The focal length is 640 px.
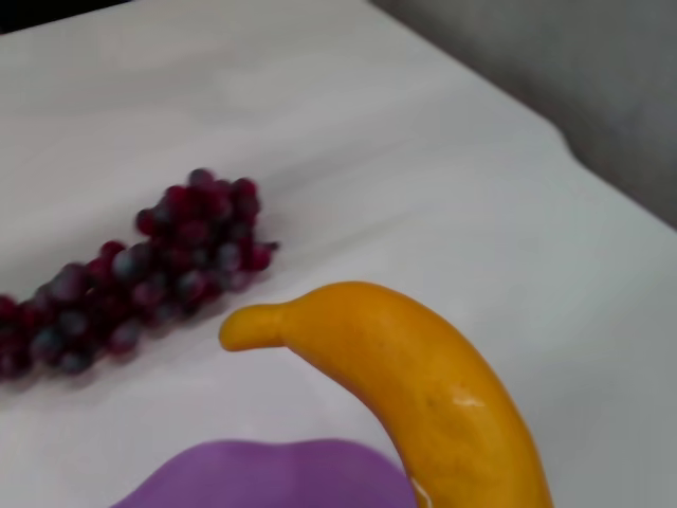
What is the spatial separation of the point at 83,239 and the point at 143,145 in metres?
0.111

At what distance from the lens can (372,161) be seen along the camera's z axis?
21.50 inches

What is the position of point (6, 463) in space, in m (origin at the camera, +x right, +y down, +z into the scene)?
(-0.186, 0.114, 0.355)

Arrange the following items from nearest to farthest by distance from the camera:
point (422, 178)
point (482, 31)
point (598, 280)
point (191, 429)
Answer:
1. point (191, 429)
2. point (598, 280)
3. point (422, 178)
4. point (482, 31)

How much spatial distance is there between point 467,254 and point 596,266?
95 mm

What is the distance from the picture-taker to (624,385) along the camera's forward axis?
40.8 centimetres

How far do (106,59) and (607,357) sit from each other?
1.698ft

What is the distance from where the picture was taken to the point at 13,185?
1.645 feet

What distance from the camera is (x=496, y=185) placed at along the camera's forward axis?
1.748 feet

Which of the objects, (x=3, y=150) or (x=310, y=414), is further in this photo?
(x=3, y=150)

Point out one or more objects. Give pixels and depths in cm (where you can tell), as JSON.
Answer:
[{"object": "grapes", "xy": [160, 270], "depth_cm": 40.4}, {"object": "banana", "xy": [424, 393]}]

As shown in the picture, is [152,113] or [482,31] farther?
[482,31]

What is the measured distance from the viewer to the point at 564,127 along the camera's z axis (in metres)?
0.632

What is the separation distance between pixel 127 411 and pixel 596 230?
363 millimetres

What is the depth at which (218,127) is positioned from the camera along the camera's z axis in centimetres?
56.5

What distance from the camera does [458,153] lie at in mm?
559

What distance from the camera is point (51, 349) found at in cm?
37.3

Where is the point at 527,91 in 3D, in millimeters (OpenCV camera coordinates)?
(184, -166, 654)
